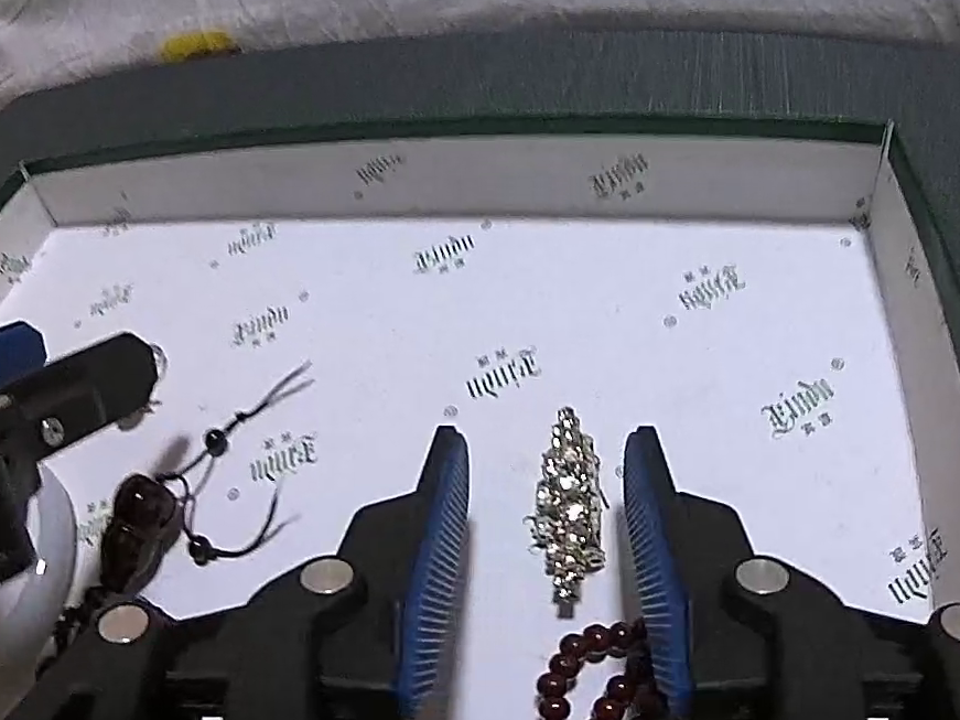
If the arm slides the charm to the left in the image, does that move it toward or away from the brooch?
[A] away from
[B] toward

[A]

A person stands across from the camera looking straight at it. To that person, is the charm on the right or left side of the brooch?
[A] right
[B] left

[A]

